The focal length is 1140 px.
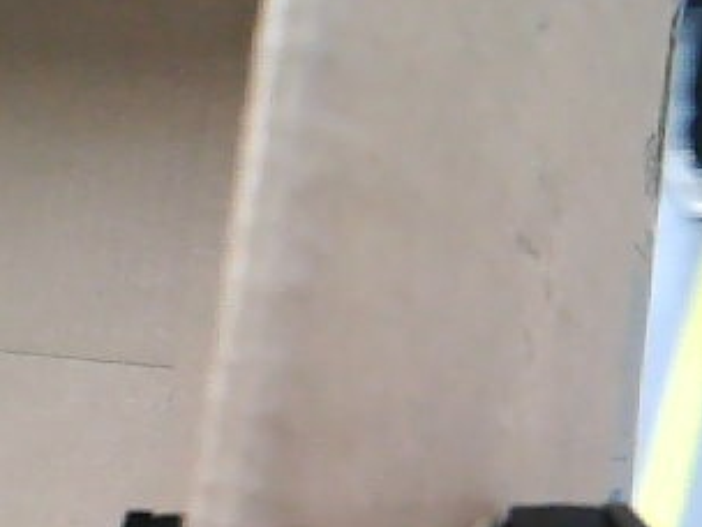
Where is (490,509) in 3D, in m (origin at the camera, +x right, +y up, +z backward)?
(0.013, -0.024, -0.110)

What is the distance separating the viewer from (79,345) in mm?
368

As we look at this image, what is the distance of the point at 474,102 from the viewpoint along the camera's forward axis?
106 millimetres

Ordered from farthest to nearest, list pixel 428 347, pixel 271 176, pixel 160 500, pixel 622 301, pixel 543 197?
1. pixel 160 500
2. pixel 622 301
3. pixel 543 197
4. pixel 428 347
5. pixel 271 176

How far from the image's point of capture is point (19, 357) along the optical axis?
1.227 ft

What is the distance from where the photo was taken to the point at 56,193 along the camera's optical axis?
0.378m

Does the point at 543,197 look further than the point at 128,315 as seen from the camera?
No

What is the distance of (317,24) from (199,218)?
0.284 metres

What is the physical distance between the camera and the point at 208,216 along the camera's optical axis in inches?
14.11

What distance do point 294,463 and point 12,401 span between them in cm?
31.7

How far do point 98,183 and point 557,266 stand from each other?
10.01 inches

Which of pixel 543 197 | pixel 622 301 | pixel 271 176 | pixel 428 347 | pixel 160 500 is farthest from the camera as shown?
pixel 160 500

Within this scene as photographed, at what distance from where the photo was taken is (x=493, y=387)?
0.380ft

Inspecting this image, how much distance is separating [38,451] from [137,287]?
0.061 meters

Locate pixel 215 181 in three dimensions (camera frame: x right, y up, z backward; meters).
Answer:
(-0.042, 0.026, -0.359)

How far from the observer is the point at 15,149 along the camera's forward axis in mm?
386

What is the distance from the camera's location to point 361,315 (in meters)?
0.085

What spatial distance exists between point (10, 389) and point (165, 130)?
0.098 meters

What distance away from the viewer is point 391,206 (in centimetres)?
8.9

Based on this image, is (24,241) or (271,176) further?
(24,241)

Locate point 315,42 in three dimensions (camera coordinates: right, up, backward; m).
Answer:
(-0.002, 0.015, -0.079)

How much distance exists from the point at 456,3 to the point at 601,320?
94mm

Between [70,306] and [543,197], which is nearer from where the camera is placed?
[543,197]
